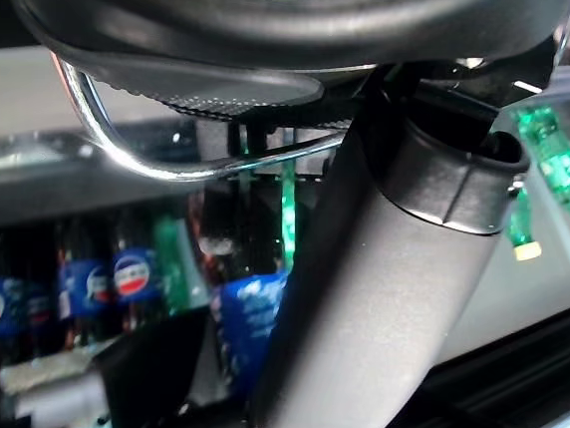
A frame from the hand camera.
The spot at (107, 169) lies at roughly 12.5 inches from the camera.
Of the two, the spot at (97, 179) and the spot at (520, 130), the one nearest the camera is the spot at (97, 179).
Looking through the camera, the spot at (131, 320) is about 15.9 inches away.
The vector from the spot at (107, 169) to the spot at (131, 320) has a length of 7.6 inches.
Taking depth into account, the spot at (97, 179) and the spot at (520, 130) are 21.9 inches apart.
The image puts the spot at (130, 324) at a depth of 15.9 inches.
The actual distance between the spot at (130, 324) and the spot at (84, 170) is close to 7.9 inches.
